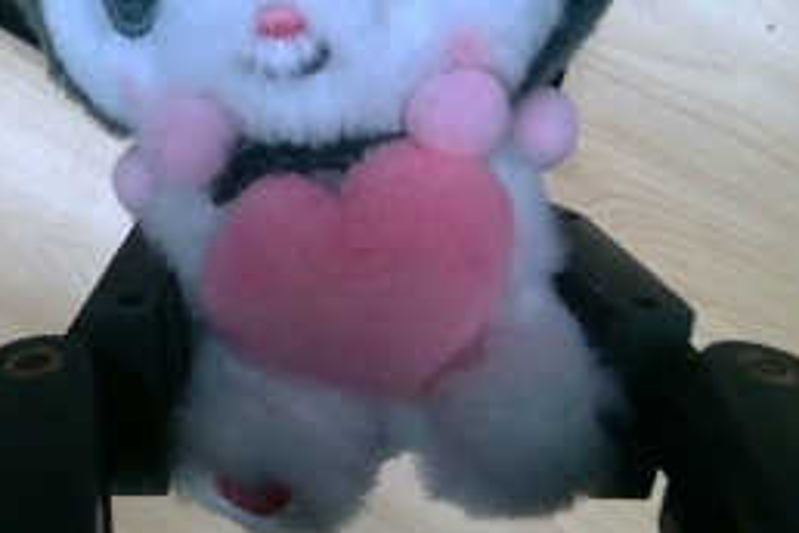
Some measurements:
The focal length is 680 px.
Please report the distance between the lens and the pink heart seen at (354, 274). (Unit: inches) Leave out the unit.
2.5
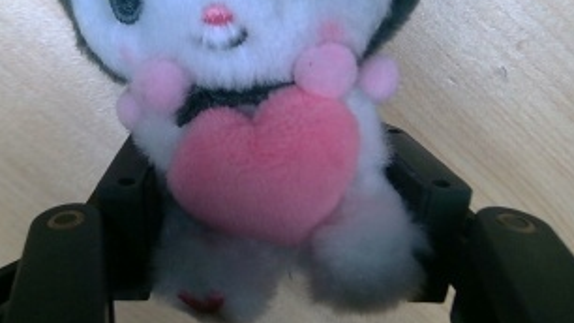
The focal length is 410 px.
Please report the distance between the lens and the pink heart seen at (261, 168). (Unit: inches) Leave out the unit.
2.4
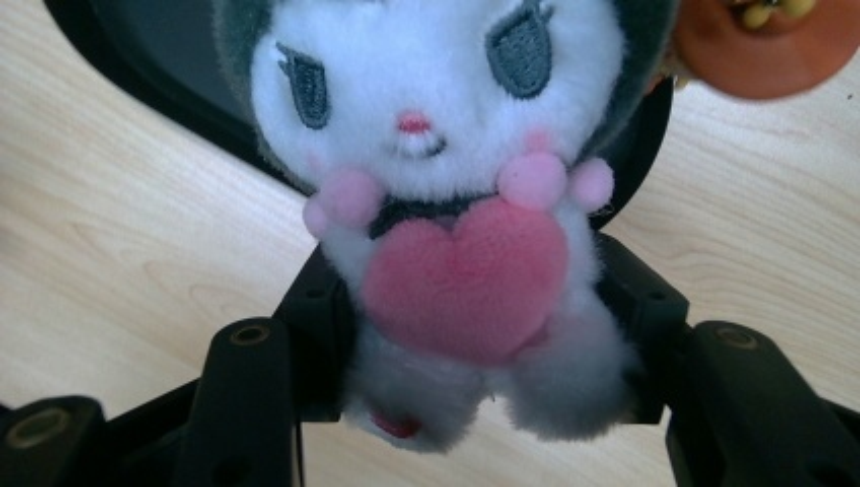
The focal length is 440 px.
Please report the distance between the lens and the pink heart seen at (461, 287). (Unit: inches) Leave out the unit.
2.4
